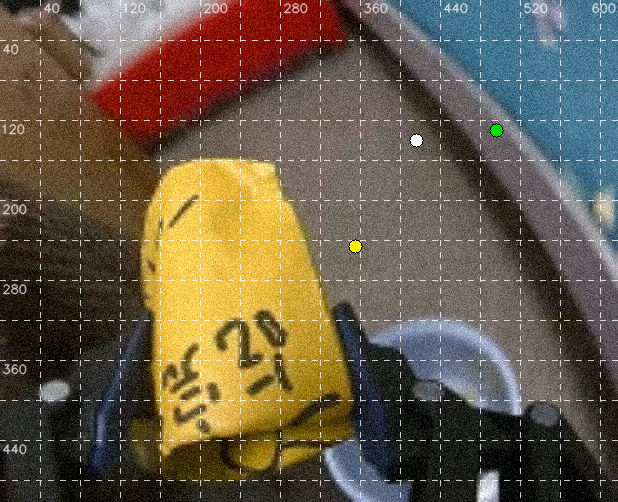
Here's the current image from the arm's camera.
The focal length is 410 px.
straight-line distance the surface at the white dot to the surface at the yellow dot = 32.4 cm
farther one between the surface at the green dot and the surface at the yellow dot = the surface at the yellow dot
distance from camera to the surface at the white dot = 100.6 cm
